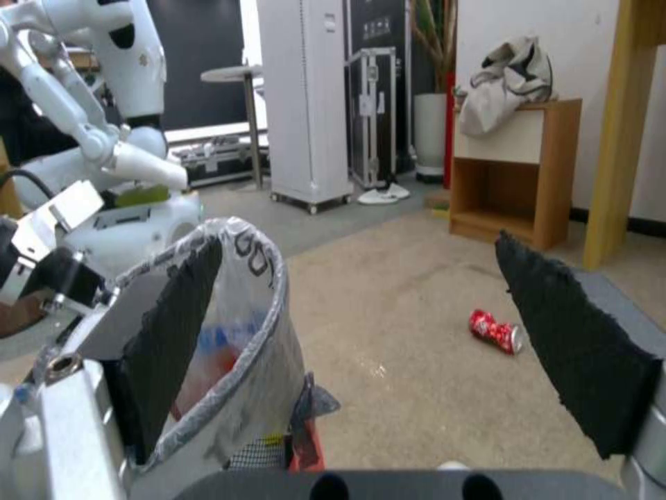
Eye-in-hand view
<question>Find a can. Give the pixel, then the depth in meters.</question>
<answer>(494, 332), 0.86 m</answer>
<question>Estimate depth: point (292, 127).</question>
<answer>roughly 2.07 m</answer>
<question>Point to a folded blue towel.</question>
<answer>not in the image</answer>
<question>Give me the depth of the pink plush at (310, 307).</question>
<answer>pink plush not visible</answer>
